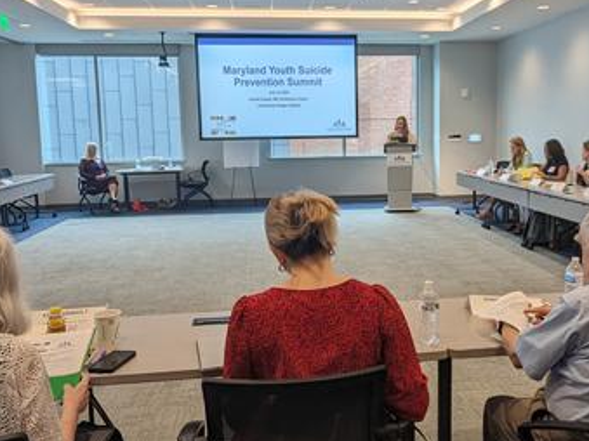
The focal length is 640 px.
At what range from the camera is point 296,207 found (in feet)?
5.69

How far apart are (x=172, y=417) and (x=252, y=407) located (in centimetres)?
195

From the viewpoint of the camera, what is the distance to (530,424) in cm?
162

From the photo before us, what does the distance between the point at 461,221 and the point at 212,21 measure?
15.5ft

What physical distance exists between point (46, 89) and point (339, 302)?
1103 cm

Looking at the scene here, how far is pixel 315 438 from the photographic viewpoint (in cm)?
147

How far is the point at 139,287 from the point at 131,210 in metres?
5.42

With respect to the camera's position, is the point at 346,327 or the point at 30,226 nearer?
the point at 346,327

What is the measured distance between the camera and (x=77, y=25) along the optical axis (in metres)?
9.61

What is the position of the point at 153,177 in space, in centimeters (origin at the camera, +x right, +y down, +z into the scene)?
(-241, -75, 1144)

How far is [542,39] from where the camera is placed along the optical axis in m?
9.17

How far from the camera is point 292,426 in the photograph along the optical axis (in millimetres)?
1441

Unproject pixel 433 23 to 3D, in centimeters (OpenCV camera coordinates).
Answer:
(222, -313, 995)

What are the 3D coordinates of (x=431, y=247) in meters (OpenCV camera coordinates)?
(1.56, 0.30, 7.14)

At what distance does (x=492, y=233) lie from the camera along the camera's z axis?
7.94 metres

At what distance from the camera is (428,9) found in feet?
31.1

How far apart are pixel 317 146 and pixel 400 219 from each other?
3056mm

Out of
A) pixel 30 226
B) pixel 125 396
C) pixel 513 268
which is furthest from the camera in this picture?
pixel 30 226

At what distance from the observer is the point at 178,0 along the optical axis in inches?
348

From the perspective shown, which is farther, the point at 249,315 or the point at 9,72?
the point at 9,72

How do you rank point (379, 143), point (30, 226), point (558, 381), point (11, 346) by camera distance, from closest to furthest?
1. point (11, 346)
2. point (558, 381)
3. point (30, 226)
4. point (379, 143)

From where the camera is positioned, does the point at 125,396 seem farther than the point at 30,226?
No

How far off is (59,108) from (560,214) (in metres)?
8.82
